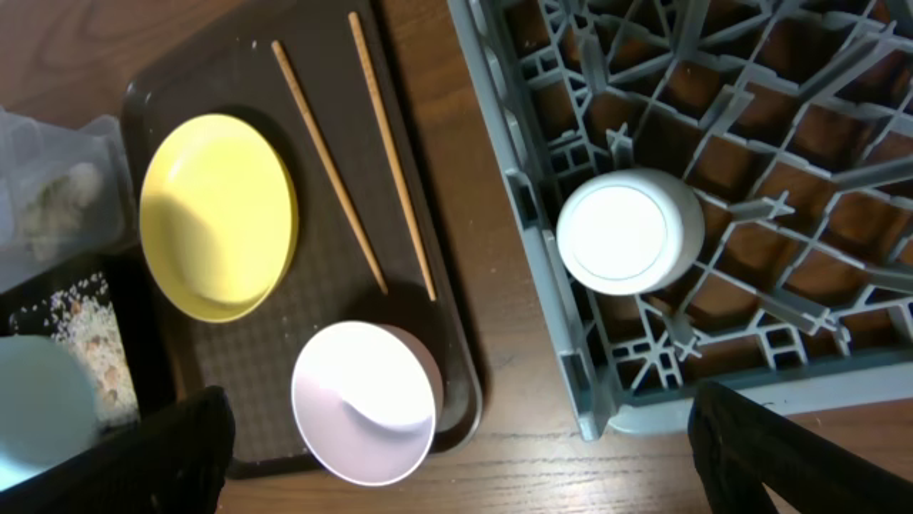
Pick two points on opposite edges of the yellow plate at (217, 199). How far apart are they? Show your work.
Real span ~ 18.4 cm
Edges: (218, 114), (218, 320)
Span in the image = 320 - 114 = 206 px
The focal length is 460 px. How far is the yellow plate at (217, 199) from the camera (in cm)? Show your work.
Depth = focal length * real span / span in the image = 460 * 18.4 / 206 = 41.1 cm
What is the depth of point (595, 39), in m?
0.284
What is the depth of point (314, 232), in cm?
39.6
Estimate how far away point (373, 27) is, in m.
0.365
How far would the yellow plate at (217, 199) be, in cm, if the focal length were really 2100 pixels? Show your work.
Depth = focal length * real span / span in the image = 2100 * 18.4 / 206 = 187.6 cm
